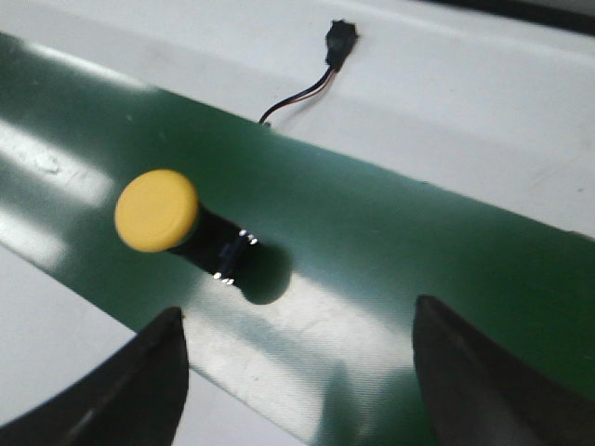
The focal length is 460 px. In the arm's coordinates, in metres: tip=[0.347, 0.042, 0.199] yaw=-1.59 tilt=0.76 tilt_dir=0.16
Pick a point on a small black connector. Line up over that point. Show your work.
Small black connector: pixel (341, 37)
Spot straight below the gripper: (347, 367)
Offset right in the image ≈ 0.005 m
Offset up in the image ≈ 0.247 m
Image right, in the arm's axes = (cos(yaw), sin(yaw)) = (cos(-1.59), sin(-1.59)) = (-0.019, -1.000)
Image up, in the arm's axes = (-sin(yaw), cos(yaw)) = (1.000, -0.019)
Move = offset right · image right + offset up · image up = 0.005 · (-0.019, -1.000) + 0.247 · (1.000, -0.019) = (0.247, -0.010) m
Goal = tip + move = (0.347, 0.042) + (0.247, -0.010) = (0.594, 0.032) m
Length of the move = √(0.247² + (-0.010)²) = 0.247 m
Already lined up (within 0.02 m)? 0.247 ≥ 0.02, so no
